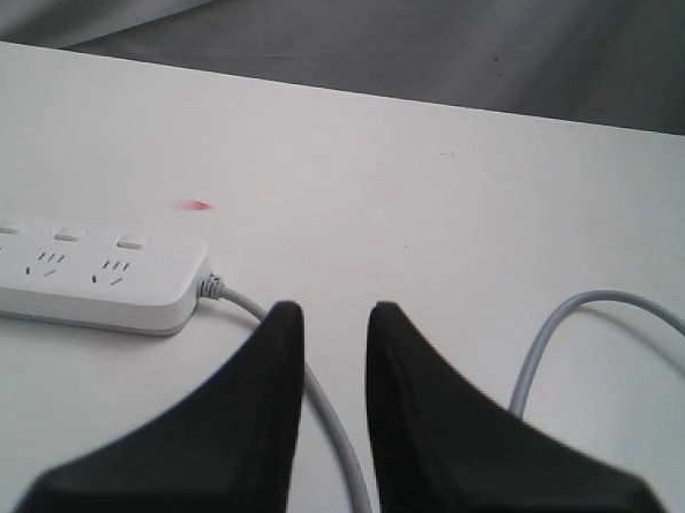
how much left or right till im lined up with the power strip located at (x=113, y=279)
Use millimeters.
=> Compared with the fingertips, the power strip located at (x=113, y=279) sits off to the side by 131 mm left.
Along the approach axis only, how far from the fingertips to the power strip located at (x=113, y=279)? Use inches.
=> In the gripper's forward direction, the gap from the tips to the power strip located at (x=113, y=279) measures 8.4 in.
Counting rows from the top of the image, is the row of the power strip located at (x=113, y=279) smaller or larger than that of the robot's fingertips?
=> The row number is smaller for the power strip located at (x=113, y=279).
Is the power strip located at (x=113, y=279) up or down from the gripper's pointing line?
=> To aim directly at the power strip located at (x=113, y=279), the end effector must shift, in its own frame, down.
